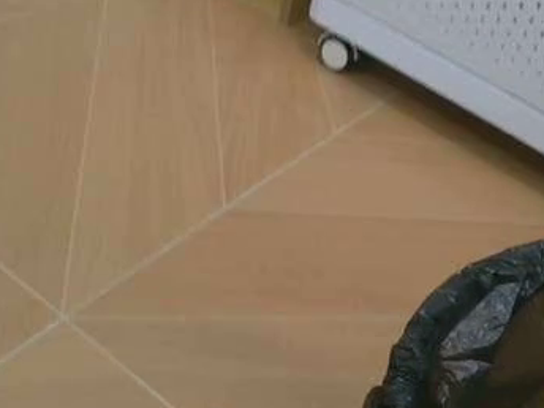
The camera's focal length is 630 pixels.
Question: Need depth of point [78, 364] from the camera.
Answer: about 50.5 cm

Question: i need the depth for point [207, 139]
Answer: about 74.1 cm

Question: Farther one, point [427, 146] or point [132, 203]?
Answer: point [427, 146]

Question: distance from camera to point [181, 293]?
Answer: about 57.2 cm

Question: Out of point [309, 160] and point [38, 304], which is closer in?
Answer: point [38, 304]

